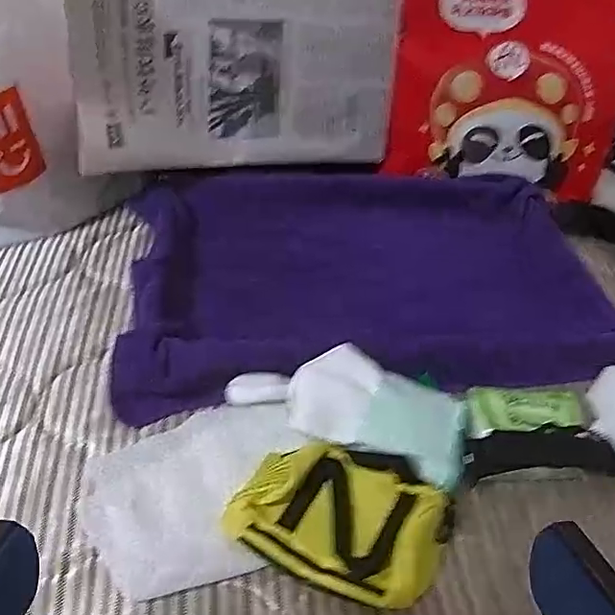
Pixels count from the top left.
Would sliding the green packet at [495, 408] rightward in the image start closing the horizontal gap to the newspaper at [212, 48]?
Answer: no
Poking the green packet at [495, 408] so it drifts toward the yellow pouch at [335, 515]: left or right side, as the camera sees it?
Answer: right
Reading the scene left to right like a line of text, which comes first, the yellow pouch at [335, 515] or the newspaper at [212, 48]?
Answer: the newspaper
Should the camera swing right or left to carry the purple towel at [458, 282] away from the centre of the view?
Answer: left
